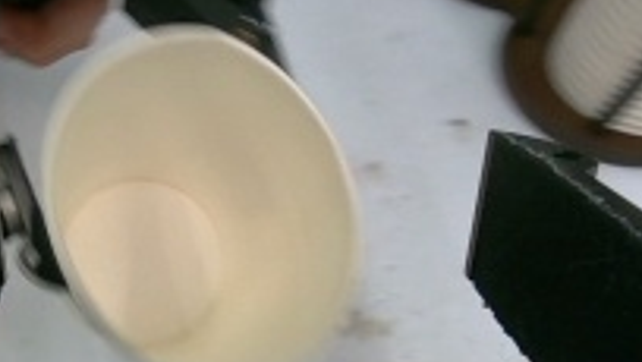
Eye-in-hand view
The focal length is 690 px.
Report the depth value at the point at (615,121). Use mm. 332 millimeters from the camera.
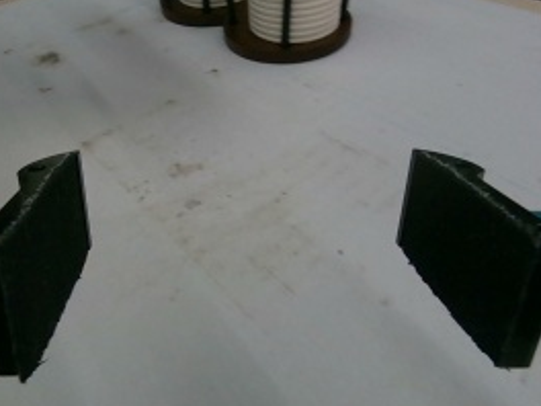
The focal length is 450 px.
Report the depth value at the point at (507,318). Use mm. 81 millimeters from the camera.
